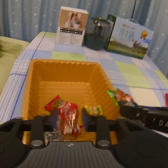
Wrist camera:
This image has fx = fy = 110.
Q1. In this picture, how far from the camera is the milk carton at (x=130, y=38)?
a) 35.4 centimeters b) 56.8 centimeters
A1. b) 56.8 centimeters

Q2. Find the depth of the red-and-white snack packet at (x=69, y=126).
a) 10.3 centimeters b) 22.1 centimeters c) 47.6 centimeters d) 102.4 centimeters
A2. b) 22.1 centimeters

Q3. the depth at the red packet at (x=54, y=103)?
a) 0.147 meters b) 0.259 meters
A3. b) 0.259 meters

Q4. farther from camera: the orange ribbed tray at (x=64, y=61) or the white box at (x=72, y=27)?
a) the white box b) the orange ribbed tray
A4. a) the white box

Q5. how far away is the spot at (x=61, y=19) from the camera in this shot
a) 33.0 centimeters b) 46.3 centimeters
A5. b) 46.3 centimeters

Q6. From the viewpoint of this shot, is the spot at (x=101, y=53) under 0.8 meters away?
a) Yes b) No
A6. a) Yes

